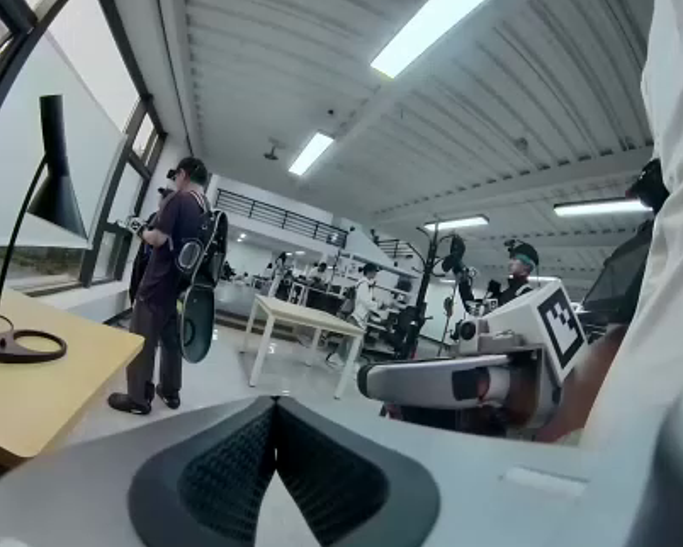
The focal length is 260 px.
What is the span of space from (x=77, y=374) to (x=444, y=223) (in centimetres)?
479.7

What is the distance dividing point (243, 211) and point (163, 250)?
10.850ft

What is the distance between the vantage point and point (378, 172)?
3795 millimetres

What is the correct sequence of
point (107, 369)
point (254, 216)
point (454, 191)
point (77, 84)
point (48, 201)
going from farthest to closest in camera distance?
point (254, 216) > point (454, 191) > point (77, 84) > point (107, 369) > point (48, 201)

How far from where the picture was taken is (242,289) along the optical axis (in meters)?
4.36

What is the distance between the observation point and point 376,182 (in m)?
4.15

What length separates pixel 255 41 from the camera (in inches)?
64.94

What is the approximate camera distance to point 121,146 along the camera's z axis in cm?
180.3

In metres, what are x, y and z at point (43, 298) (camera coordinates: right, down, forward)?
(-2.168, 0.205, 1.079)

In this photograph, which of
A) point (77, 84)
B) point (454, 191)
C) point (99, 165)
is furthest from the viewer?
point (454, 191)

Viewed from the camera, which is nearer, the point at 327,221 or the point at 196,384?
the point at 196,384

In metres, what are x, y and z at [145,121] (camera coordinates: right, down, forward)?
(-2.235, -1.881, 2.179)

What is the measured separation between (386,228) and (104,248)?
463.6cm

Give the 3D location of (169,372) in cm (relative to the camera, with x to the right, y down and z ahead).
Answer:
(-112.1, 69.3, 139.1)

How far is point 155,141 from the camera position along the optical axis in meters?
2.66

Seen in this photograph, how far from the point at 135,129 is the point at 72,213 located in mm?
2651

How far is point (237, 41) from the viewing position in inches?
64.44

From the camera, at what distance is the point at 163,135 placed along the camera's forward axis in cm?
279.1

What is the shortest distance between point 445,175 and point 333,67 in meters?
2.17

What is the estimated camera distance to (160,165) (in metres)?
2.85

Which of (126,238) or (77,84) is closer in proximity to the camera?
(77,84)

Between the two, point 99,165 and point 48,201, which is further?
point 99,165

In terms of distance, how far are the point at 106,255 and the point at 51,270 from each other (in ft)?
3.31
